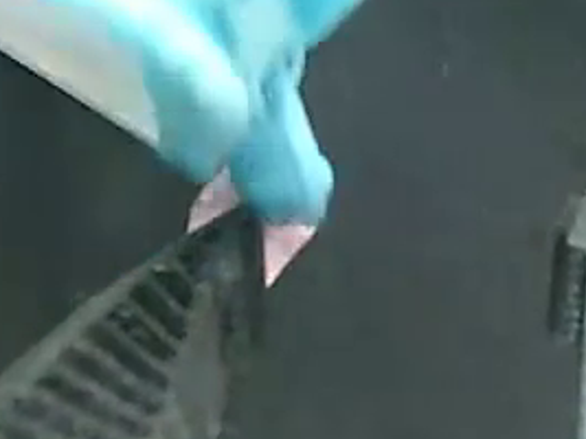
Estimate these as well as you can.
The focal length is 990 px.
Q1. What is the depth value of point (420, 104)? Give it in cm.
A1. 28.3 centimetres

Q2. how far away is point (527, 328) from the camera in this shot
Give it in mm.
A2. 266 millimetres

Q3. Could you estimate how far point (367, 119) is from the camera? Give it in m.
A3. 0.277 metres

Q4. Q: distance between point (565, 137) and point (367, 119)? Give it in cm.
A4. 6.3 centimetres

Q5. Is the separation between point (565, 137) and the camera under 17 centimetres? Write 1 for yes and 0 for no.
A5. 0

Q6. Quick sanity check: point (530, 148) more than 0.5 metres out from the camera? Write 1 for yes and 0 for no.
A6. 0

